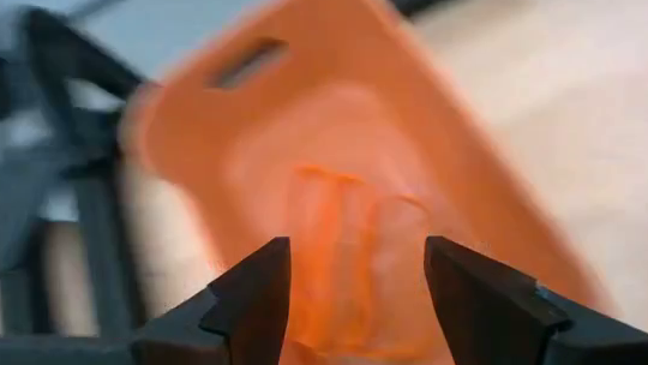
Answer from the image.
<question>In three-dimensional space, how far apart are point column 0, row 319 and point column 48, row 329 in mm?</question>
<answer>21 mm</answer>
<question>In three-dimensional space, how far apart are point column 390, row 59 and point column 71, row 241 in mm?</question>
<answer>185 mm</answer>
<question>In three-dimensional space, how far apart are point column 222, row 283 and point column 207, row 135 in mm?</question>
<answer>108 mm</answer>
<question>How far away does point column 156, row 97 sit from the point where this was shot in mm?</question>
<answer>143 mm</answer>
<question>Tell me the distance from the viewpoint to point column 390, row 59. Report lengths in mm.</question>
<answer>141 mm</answer>
